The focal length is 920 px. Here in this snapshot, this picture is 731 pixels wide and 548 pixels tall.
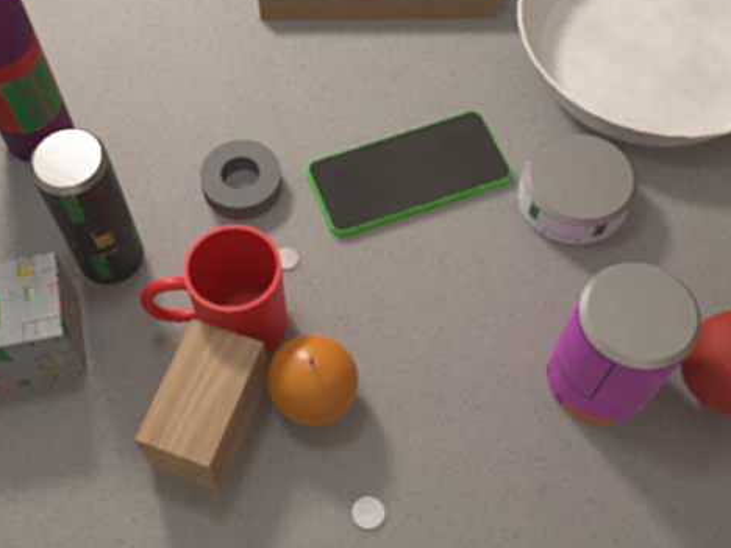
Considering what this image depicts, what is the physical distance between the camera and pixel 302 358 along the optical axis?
2.043 feet

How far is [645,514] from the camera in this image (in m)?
0.64

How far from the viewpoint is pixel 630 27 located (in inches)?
33.09

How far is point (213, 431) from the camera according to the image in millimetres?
595

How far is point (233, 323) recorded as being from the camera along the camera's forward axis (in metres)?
0.63

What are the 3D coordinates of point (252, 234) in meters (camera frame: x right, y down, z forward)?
(-0.079, -0.027, 0.643)

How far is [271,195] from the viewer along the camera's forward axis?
73.5cm

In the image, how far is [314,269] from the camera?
0.72 metres

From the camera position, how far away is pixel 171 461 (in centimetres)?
60.6

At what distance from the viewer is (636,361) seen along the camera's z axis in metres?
0.57
